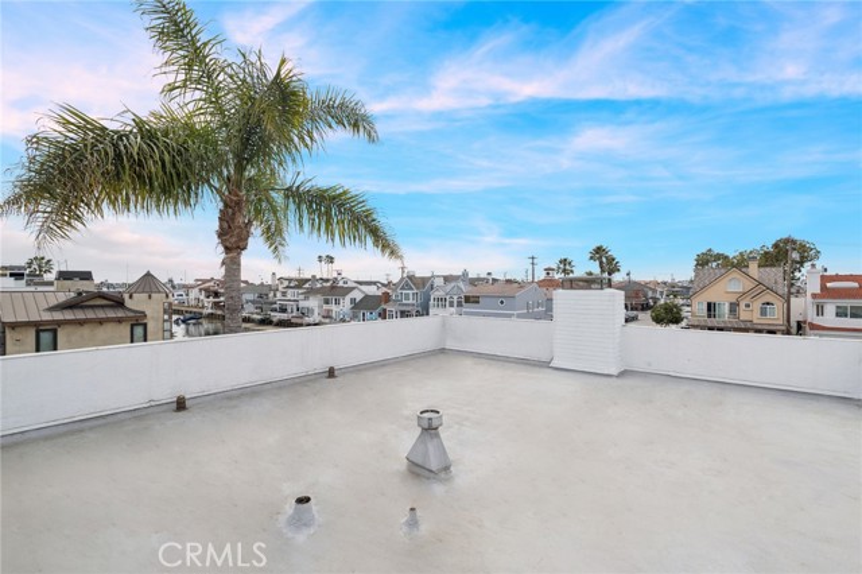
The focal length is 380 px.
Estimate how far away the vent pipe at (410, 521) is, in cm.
245.0
